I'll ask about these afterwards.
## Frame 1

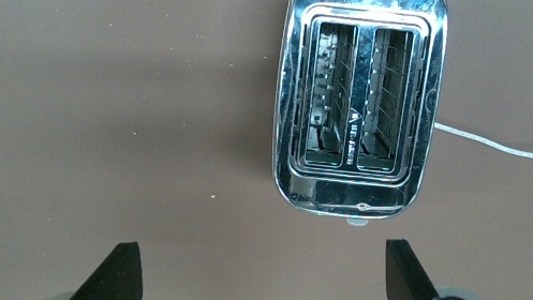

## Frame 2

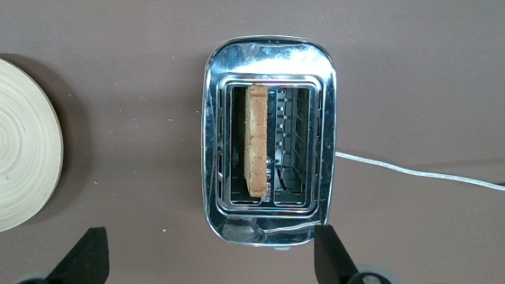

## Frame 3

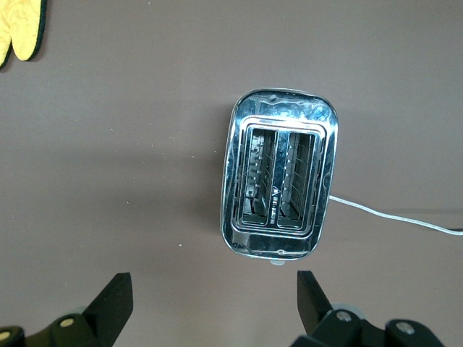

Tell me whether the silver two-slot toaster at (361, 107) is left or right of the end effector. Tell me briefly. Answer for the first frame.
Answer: Going by the photo, right.
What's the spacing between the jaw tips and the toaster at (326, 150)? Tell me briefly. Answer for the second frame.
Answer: 26.7 cm, roughly.
